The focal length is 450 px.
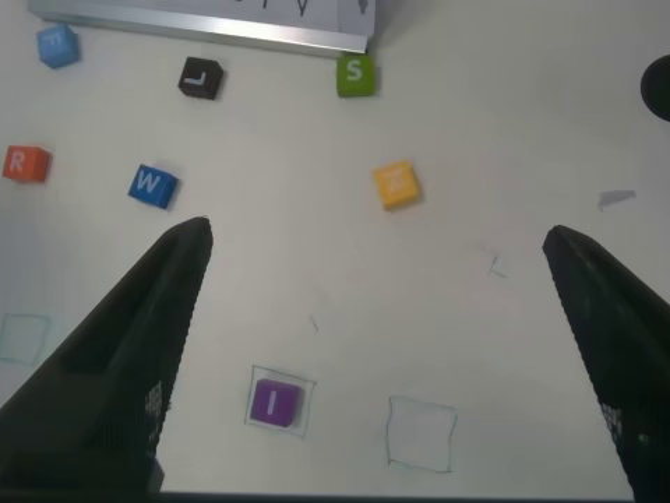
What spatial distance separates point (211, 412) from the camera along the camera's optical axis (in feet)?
1.175

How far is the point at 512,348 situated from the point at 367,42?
0.888 feet

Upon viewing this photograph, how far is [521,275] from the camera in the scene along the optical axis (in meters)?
0.344

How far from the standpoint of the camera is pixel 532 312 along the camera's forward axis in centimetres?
33.8

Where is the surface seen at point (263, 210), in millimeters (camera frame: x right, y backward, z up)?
(-60, -380, 34)

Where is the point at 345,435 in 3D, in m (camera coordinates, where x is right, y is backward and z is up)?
(0.008, -0.341, -0.139)

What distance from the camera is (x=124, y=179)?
0.403m

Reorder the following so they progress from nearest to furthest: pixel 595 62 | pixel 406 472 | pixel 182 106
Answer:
pixel 406 472
pixel 595 62
pixel 182 106

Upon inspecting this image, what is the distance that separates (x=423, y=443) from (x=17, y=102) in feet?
1.556

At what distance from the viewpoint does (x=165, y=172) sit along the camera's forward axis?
0.398 metres

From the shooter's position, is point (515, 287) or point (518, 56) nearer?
point (515, 287)

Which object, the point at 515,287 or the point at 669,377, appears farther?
the point at 515,287

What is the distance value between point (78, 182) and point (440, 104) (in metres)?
0.325

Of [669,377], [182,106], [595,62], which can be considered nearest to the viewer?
[669,377]

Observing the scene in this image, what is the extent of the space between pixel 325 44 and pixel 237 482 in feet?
1.177

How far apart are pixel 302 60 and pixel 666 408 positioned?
386 millimetres

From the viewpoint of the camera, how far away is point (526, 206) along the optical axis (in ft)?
1.154

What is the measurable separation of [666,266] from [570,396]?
12.1 centimetres

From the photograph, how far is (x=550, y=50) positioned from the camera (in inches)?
14.54

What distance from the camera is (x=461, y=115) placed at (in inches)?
14.60

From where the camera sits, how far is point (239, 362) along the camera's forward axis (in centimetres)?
36.2

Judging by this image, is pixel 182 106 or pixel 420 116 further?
pixel 182 106

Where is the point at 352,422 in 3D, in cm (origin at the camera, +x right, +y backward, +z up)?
(1.3, -34.2, -13.0)
